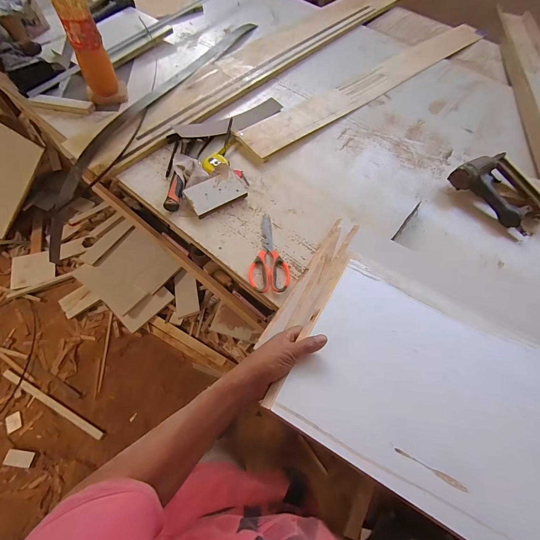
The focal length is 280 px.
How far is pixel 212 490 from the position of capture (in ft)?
1.420

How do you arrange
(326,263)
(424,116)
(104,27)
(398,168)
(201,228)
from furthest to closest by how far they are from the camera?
(104,27) → (424,116) → (398,168) → (201,228) → (326,263)

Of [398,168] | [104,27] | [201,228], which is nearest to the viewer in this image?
[201,228]

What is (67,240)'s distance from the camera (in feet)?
4.920

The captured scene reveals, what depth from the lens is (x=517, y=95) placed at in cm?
94.9

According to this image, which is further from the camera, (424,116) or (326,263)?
(424,116)

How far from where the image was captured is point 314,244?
0.660 m

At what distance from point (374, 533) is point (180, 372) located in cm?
93.4

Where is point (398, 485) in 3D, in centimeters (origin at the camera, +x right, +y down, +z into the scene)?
(14.0, 23.5, 30.8)

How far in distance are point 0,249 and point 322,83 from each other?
1.726 metres

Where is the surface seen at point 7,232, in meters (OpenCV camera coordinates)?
(-1.360, -0.192, 1.463)

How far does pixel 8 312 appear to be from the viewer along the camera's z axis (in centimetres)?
133.5

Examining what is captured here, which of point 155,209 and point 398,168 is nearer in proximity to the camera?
point 155,209

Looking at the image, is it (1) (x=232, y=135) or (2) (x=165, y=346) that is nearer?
(1) (x=232, y=135)

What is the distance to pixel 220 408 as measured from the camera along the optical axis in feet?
1.077

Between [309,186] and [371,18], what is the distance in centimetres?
99.8

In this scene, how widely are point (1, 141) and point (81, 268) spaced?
0.660m

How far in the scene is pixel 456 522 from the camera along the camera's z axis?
0.290m

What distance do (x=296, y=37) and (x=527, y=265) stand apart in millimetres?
1087

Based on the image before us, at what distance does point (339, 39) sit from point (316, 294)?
43.04 inches

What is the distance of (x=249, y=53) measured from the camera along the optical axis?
3.218ft

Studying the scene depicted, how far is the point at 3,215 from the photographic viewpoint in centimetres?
143.3

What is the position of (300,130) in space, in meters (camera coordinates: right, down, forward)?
(0.087, -0.397, 0.804)
